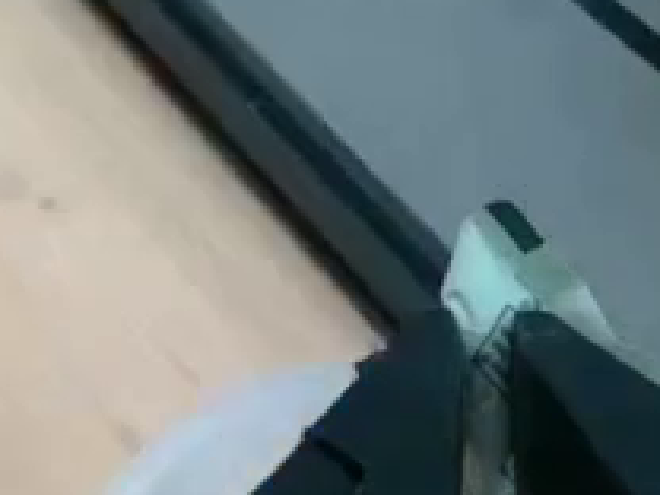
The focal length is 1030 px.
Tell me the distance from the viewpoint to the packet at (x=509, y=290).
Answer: I'd say 102 mm.
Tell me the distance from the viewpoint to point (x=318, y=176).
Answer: I'd say 253 mm.
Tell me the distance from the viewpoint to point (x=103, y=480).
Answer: I'd say 221 mm.
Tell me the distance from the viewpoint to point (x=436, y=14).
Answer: I'd say 1590 mm.
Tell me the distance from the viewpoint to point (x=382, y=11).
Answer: I'd say 1577 mm.
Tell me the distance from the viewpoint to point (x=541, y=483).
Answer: I'd say 87 mm.
